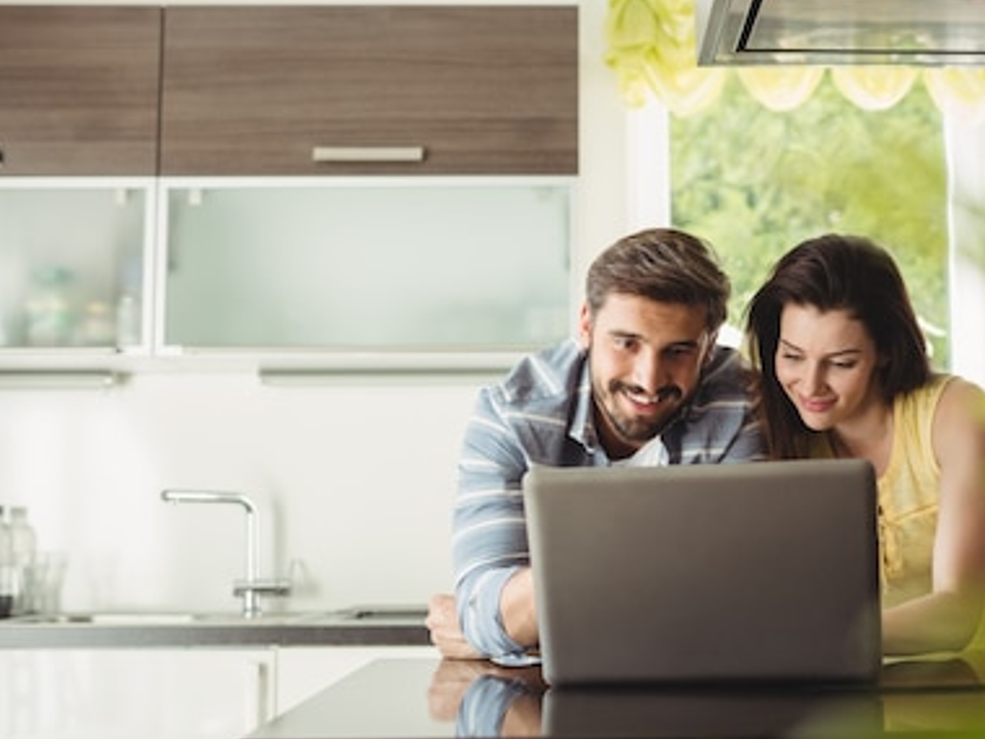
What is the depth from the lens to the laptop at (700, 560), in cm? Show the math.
Edge pixels: (532, 573), (878, 567)
Real size across the view ~ 33.4 cm
Apparent size = sqrt((878 - 532)**2 + (573 - 567)**2) = 346 px
Focal length ~ 1470 px
Depth = focal length * real size / apparent size = 1470 * 33.4 / 346 = 141.9 cm
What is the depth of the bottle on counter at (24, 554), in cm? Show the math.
Edge pixels: (21, 506), (26, 615)
Real size across the view ~ 26.5 cm
Apparent size = sqrt((26 - 21)**2 + (615 - 506)**2) = 109 px
Depth = focal length * real size / apparent size = 1470 * 26.5 / 109 = 357.4 cm
